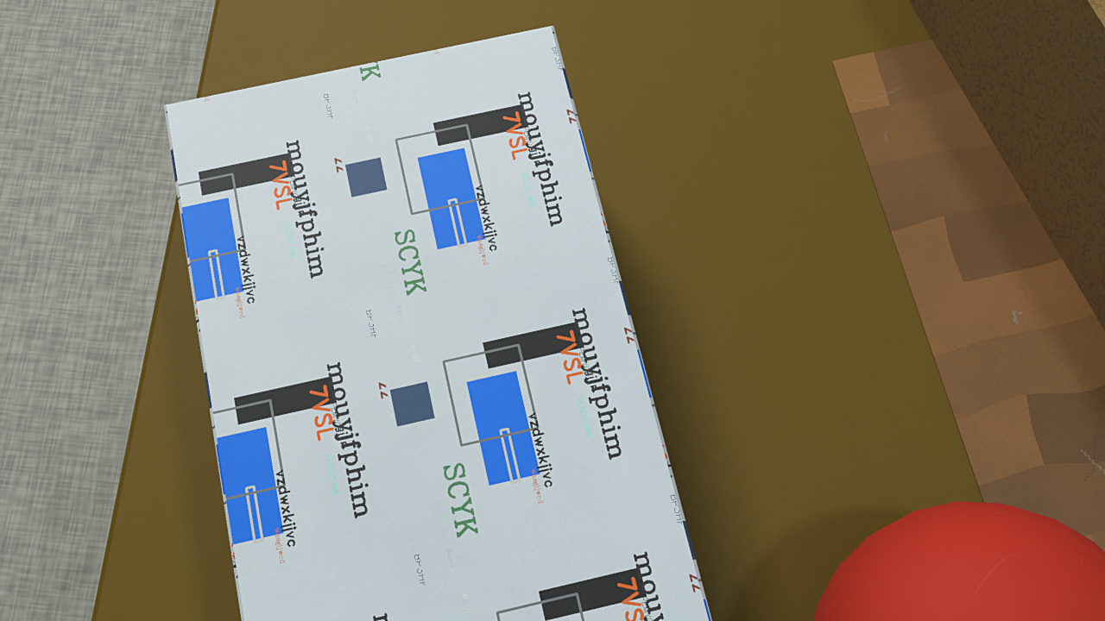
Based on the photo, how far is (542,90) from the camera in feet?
1.037

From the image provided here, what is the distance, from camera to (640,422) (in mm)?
289

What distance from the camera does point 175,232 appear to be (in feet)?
1.234

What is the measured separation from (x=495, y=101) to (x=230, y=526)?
4.75 inches

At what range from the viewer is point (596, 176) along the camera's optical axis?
1.252ft

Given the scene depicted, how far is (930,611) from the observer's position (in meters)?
0.273

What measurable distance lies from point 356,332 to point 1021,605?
6.26 inches

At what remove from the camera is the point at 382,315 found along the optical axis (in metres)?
0.297

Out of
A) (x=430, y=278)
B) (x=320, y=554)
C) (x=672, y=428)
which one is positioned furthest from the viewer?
(x=672, y=428)

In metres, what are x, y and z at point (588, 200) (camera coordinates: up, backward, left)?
(0.027, -0.307, -0.009)

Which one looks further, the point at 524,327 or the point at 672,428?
the point at 672,428

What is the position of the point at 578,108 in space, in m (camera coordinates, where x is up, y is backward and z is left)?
(0.062, -0.389, -0.008)

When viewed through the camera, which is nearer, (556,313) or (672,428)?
(556,313)

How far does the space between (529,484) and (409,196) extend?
0.077 meters

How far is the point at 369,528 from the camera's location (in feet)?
0.924

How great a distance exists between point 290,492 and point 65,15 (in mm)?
1363

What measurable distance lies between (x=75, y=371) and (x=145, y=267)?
133 millimetres

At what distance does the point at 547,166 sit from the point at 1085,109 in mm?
145

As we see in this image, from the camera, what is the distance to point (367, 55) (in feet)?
1.295

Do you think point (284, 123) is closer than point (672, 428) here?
Yes

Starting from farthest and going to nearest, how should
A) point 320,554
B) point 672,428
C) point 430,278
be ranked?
point 672,428 > point 430,278 > point 320,554

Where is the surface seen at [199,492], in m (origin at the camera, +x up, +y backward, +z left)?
(-0.051, -0.351, 0.098)

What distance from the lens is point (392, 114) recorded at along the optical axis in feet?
1.031
